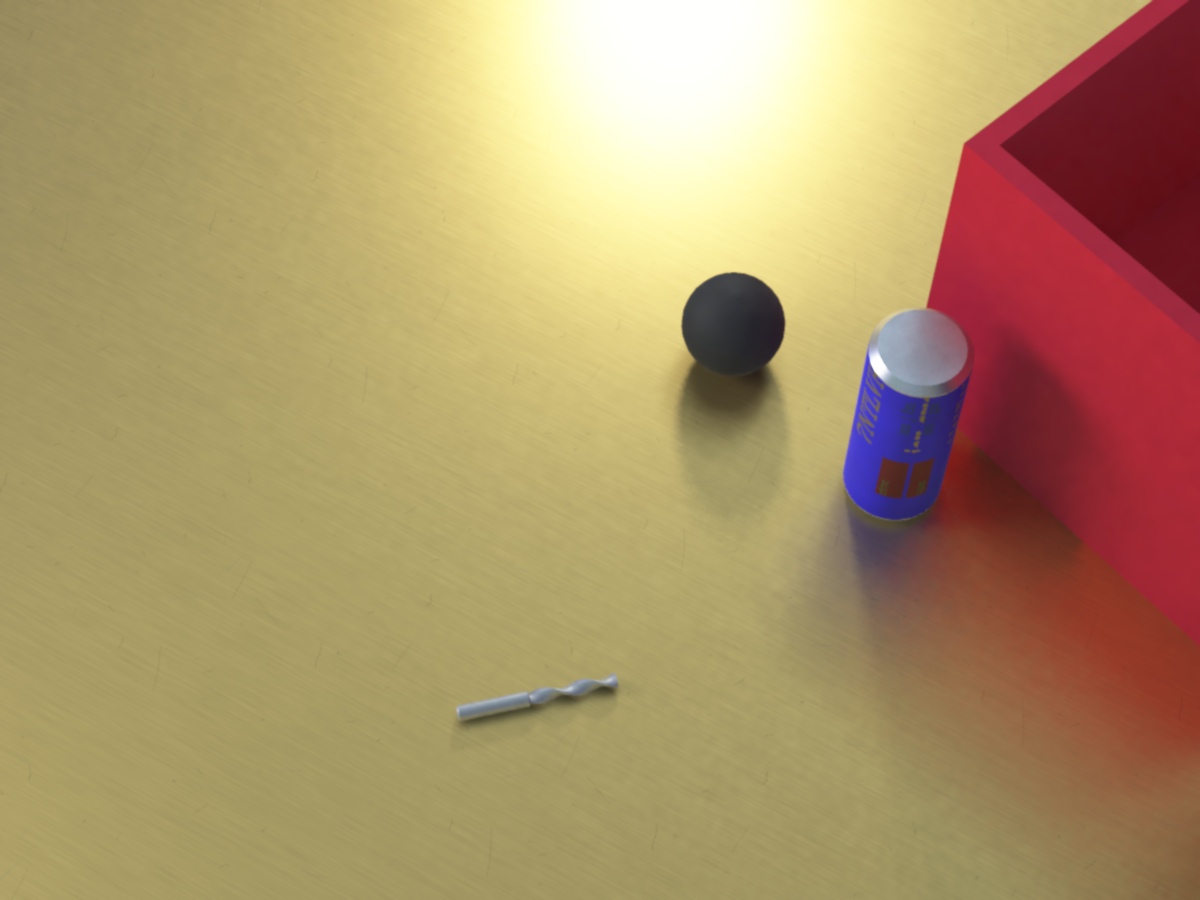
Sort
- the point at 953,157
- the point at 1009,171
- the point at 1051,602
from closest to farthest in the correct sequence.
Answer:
the point at 1009,171 < the point at 1051,602 < the point at 953,157

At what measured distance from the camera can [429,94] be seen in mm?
1622

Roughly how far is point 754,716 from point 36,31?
1.978ft

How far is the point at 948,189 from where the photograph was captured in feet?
5.24

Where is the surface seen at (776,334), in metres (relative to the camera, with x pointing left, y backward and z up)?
(-0.095, -1.496, 0.062)

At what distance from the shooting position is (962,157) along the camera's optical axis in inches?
53.08

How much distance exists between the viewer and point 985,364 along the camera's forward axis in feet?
4.76

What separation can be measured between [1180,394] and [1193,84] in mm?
237

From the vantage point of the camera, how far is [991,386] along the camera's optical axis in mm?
1459

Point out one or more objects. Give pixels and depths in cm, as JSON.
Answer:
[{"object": "ball", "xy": [733, 324], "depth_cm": 148.4}]

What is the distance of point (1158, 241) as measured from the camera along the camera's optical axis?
157.9 cm

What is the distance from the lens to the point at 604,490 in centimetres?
149.0

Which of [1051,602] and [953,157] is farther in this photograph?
[953,157]

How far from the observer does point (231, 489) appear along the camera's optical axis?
4.870ft

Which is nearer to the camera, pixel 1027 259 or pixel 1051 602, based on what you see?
pixel 1027 259

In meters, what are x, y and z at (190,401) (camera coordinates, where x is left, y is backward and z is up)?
(0.223, -1.512, 0.026)

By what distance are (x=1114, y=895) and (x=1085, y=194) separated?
372 millimetres

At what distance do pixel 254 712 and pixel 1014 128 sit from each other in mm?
482
